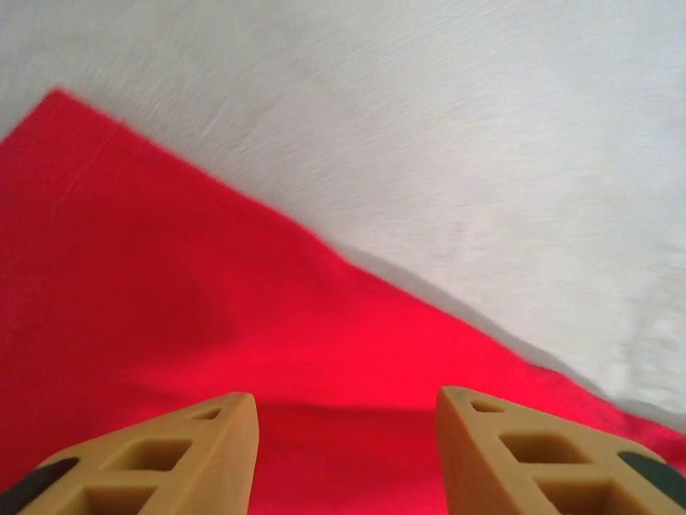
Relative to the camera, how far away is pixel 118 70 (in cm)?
10.2

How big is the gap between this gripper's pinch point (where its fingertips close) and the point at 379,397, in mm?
52

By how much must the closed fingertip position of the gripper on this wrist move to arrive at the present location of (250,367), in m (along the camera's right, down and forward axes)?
(-0.027, -0.001, 0.030)

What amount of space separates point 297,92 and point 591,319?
0.17 metres

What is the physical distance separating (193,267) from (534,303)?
0.14 m

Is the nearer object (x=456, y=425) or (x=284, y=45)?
(x=456, y=425)

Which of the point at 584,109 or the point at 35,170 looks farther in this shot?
the point at 584,109

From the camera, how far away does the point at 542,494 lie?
0.179 feet

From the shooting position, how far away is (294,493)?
0.13m

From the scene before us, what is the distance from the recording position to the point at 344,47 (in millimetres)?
125

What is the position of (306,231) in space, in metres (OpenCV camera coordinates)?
(-0.010, -0.007, 0.125)

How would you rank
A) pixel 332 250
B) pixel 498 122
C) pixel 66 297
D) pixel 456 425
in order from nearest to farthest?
pixel 456 425, pixel 66 297, pixel 332 250, pixel 498 122

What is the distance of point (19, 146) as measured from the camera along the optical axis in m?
0.10

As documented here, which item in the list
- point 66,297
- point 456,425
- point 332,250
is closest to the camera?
point 456,425

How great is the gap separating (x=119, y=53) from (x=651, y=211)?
22.9cm

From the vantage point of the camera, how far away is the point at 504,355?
0.16m

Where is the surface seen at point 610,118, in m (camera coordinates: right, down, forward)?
(0.117, -0.059, 0.178)

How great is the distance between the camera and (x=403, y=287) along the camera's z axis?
146mm

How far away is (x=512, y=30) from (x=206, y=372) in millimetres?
156

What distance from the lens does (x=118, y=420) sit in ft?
0.36

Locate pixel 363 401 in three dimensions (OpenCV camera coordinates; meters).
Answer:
(0.008, 0.049, 0.140)

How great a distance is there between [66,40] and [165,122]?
27 mm

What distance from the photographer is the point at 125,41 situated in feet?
0.33

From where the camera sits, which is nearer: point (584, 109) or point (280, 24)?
point (280, 24)

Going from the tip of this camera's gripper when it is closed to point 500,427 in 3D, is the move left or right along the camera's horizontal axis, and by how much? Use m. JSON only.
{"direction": "right", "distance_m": 0.027}

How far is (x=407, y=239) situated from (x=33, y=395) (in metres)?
0.11

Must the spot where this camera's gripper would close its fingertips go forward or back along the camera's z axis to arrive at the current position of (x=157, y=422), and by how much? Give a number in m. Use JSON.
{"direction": "back", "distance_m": 0.017}
